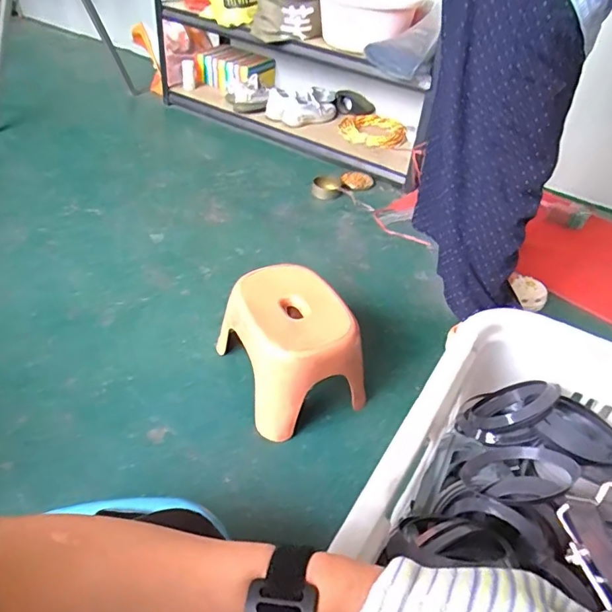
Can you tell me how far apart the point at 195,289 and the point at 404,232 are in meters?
0.653

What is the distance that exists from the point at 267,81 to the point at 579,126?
127.3cm

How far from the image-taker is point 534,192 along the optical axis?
0.891 meters

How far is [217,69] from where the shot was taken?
2.092 metres

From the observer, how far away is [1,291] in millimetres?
1187

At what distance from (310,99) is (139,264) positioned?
1075mm

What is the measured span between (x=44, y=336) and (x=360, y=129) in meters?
1.346

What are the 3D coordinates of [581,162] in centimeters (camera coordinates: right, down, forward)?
(85.3, -44.5, 154.4)

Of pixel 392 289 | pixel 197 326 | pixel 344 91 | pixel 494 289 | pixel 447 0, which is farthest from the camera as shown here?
pixel 344 91

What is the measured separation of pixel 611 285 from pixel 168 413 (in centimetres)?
135.9

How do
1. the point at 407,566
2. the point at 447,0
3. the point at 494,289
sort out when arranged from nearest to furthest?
1. the point at 407,566
2. the point at 447,0
3. the point at 494,289

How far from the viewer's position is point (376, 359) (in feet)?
3.593

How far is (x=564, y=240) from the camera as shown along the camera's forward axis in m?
1.596

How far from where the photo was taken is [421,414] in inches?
20.12

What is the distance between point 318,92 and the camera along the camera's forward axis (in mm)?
2042

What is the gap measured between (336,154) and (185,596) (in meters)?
1.709

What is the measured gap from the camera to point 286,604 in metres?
0.247

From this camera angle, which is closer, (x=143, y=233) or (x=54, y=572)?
(x=54, y=572)

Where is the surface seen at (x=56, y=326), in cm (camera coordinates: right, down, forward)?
(-55.2, 4.6, 110.4)

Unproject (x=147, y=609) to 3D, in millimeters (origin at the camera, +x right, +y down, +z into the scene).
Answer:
(-80, 154, 253)

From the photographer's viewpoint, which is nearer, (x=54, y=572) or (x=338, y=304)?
(x=54, y=572)

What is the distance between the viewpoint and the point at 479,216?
92.7 cm

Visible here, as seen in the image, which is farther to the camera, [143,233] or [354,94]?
[354,94]
